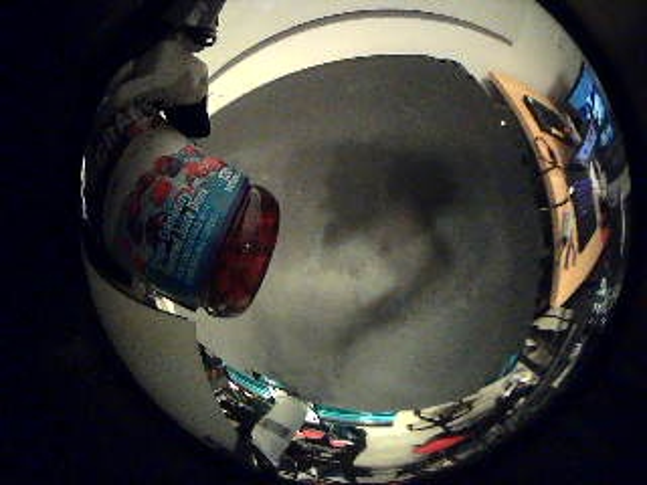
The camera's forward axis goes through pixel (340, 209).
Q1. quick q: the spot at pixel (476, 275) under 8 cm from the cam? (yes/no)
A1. no

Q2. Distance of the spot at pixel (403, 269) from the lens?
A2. 20.0 cm

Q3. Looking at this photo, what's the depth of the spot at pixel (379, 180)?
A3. 23.8 cm

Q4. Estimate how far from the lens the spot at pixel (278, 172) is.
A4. 27.8 cm

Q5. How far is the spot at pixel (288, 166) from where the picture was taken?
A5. 27.6 cm

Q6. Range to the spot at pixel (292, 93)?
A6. 34.6 cm

